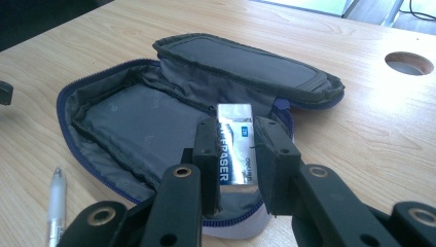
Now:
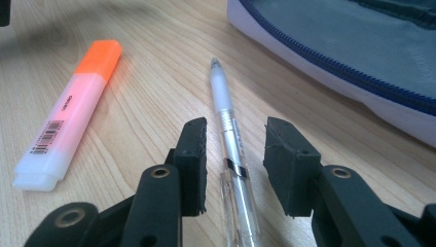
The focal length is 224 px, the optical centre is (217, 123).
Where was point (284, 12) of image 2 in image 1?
[120, 114]
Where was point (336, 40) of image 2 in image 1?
[153, 135]
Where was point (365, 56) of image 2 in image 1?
[168, 147]
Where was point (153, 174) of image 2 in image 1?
on the gripper
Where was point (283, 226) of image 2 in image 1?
out of view
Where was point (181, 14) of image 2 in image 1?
[45, 118]
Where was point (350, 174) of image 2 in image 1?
on the gripper
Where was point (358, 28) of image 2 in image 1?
[170, 121]
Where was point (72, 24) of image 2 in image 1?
out of view
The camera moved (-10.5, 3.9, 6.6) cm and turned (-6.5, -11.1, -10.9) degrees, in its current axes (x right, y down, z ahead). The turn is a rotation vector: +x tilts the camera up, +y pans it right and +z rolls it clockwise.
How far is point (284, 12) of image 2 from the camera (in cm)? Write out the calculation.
Same point in image 1: (120, 114)
Lens distortion: small
Corrected for the turn = (120, 114) rotated by (6.5, 11.1, 10.9) degrees = (172, 76)
Parallax in x = 172 − 284 = -112 px
Pixels from centre = 172 − 217 = -45 px
Depth = (focal length × move right − pixels from centre × move ahead) / parallax = (224 × (-10.5) − (-45) × 6.6) / (-112) = (-2352 − (-297)) / (-112) = -2055 / (-112) = 18.3 cm
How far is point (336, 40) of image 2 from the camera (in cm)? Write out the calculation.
Same point in image 1: (153, 135)
Lens distortion: small
Corrected for the turn = (153, 135) rotated by (6.5, 11.1, 10.9) degrees = (199, 102)
Parallax in x = 199 − 336 = -137 px
Pixels from centre = 199 − 217 = -18 px
Depth = (focal length × move right − pixels from centre × move ahead) / parallax = (224 × (-10.5) − (-18) × 6.6) / (-137) = (-2352 − (-118.8)) / (-137) = -2233.2 / (-137) = 16.3 cm
